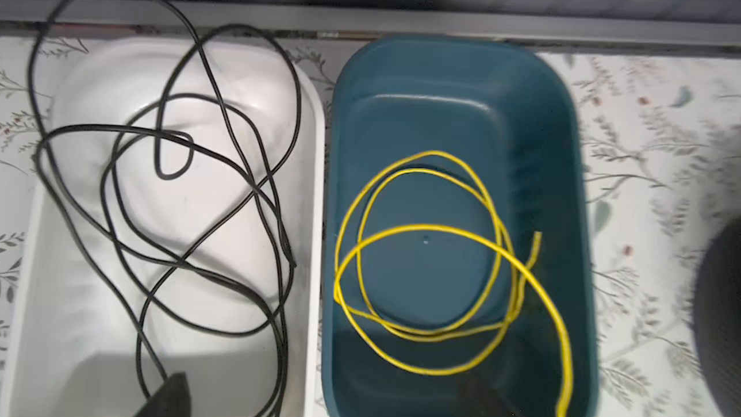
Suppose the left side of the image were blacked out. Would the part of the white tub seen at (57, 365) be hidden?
yes

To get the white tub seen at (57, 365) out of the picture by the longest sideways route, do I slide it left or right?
right

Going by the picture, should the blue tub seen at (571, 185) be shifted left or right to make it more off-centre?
right

